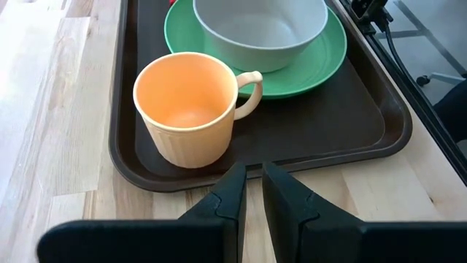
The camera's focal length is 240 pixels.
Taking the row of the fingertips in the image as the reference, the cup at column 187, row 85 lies above it.
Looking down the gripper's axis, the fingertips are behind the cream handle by 13 centimetres.
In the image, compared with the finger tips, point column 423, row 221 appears lower.
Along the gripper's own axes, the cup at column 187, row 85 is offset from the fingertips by 6 centimetres left, 2 centimetres up and 14 centimetres forward.
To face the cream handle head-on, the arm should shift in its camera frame up.
